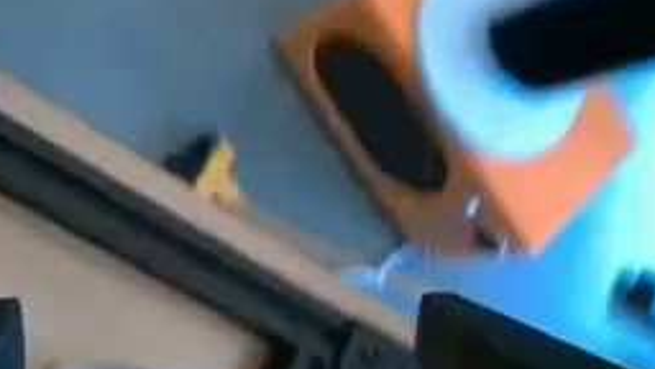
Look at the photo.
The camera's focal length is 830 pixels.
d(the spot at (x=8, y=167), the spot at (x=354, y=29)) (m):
0.99
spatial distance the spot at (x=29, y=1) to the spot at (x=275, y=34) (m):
0.42
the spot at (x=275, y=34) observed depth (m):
1.41
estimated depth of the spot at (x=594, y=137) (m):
1.44
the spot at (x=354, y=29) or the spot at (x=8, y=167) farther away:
spot at (x=354, y=29)
